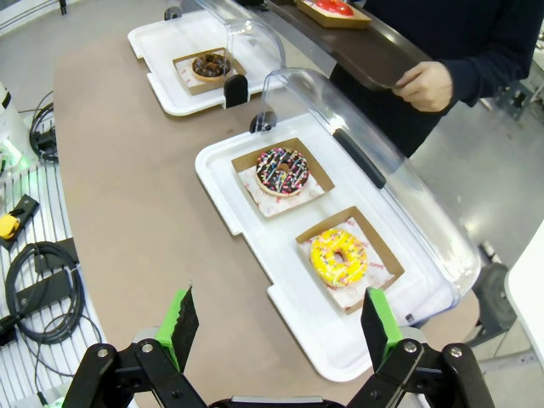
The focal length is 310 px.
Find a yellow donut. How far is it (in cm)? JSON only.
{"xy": [335, 241], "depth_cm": 46.7}
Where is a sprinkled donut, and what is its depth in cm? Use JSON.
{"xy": [282, 174], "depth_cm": 52.4}
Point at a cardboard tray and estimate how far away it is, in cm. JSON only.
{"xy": [392, 263], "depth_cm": 47.9}
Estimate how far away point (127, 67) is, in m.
0.69
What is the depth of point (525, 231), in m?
1.73
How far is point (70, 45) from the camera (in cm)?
215.4
